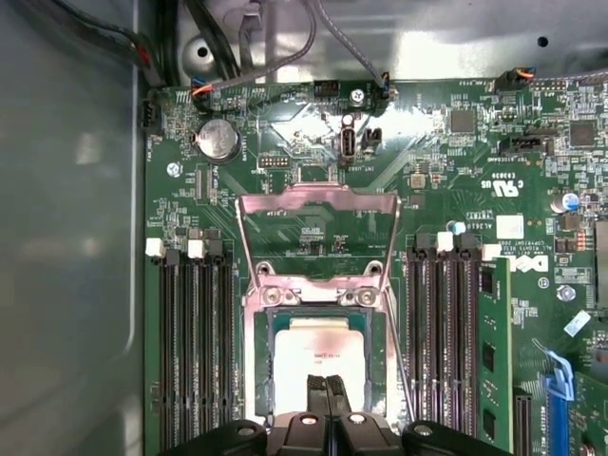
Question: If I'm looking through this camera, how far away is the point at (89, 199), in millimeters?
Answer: 156 millimeters

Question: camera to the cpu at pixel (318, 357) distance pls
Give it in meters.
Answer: 0.179 meters

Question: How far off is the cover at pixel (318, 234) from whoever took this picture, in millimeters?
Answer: 190 millimeters

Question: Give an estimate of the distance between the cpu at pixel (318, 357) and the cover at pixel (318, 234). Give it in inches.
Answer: 2.4 inches

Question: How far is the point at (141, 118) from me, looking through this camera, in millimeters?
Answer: 193 millimeters

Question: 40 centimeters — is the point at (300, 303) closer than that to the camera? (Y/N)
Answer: Y

